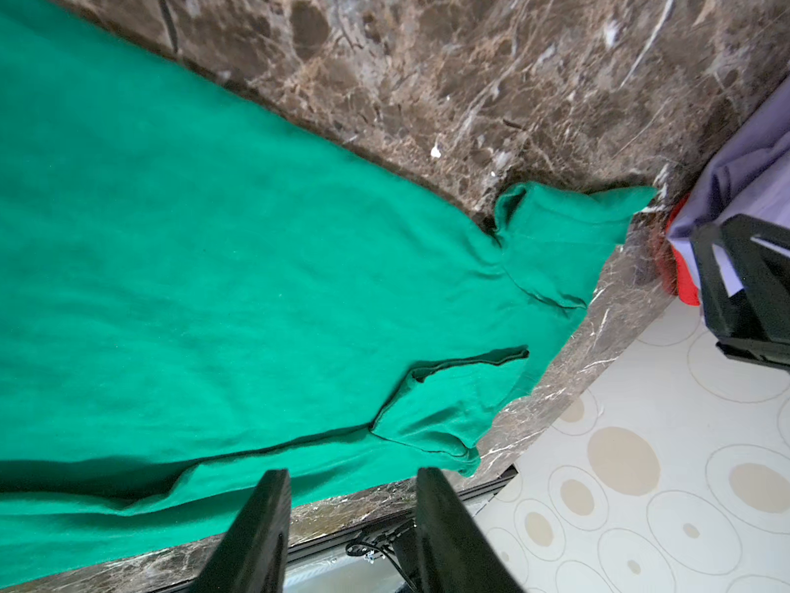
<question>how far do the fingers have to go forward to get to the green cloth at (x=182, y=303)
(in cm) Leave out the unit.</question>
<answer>8.6</answer>
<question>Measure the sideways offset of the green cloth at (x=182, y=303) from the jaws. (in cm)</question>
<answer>left 8.5</answer>
